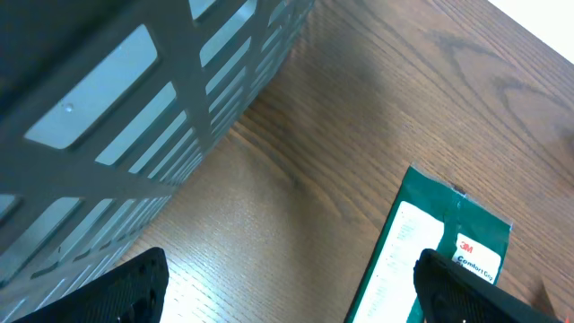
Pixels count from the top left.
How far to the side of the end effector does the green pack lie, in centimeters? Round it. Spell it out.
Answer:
sixteen centimetres right
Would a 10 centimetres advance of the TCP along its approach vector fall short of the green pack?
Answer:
yes
